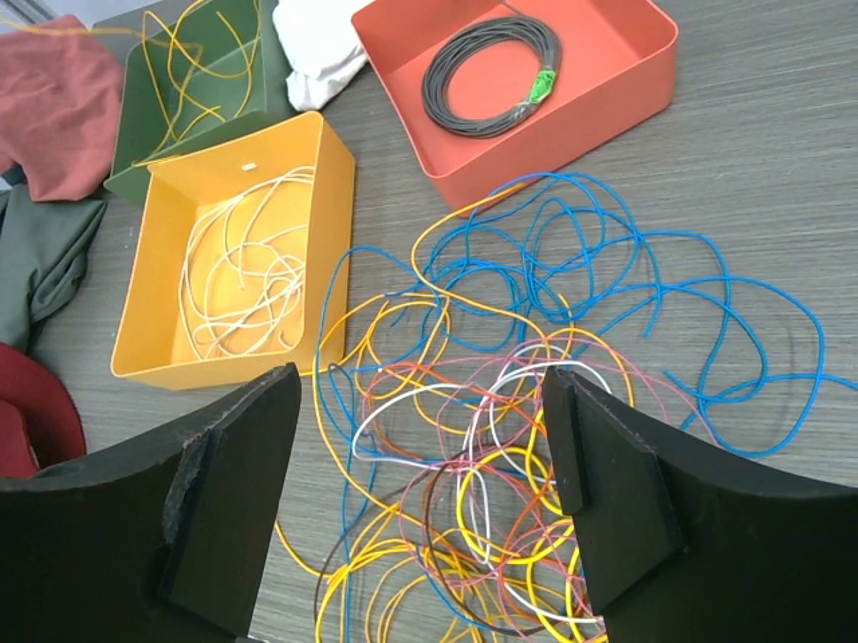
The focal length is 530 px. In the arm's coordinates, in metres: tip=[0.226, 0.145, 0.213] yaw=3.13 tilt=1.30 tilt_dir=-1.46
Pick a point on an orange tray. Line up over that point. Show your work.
Orange tray: at (400, 34)
Spot straight below the gripper: (553, 469)
Offset right in the image ~ -0.094 m
Offset up in the image ~ 0.371 m
Image right, in the arm's axes = (cos(yaw), sin(yaw)) = (cos(3.13), sin(3.13)) = (-1.000, 0.012)
Image up, in the arm's axes = (-sin(yaw), cos(yaw)) = (-0.012, -1.000)
Move = offset right * image right + offset up * image up = -0.094 * (-1.000, 0.012) + 0.371 * (-0.012, -1.000) = (0.090, -0.372) m
Goal = tip + move = (0.226, 0.145) + (0.090, -0.372) = (0.316, -0.227) m
Distance to move = sqrt(0.090**2 + (-0.372)**2) = 0.383 m
Lined up before the move (within 0.02 m)? 0.383 >= 0.02, so no
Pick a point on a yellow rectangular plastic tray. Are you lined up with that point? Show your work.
Yellow rectangular plastic tray: at (153, 354)
Spot straight below the gripper: (553, 469)
Offset right in the image ~ -0.325 m
Offset up in the image ~ 0.106 m
Image right, in the arm's axes = (cos(yaw), sin(yaw)) = (cos(3.13), sin(3.13)) = (-1.000, 0.012)
Image up, in the arm's axes = (-sin(yaw), cos(yaw)) = (-0.012, -1.000)
Move = offset right * image right + offset up * image up = -0.325 * (-1.000, 0.012) + 0.106 * (-0.012, -1.000) = (0.324, -0.110) m
Goal = tip + move = (0.226, 0.145) + (0.324, -0.110) = (0.550, 0.035) m
Distance to move = sqrt(0.324**2 + (-0.110)**2) = 0.342 m
Lined up (within 0.02 m)? 0.342 >= 0.02, so no
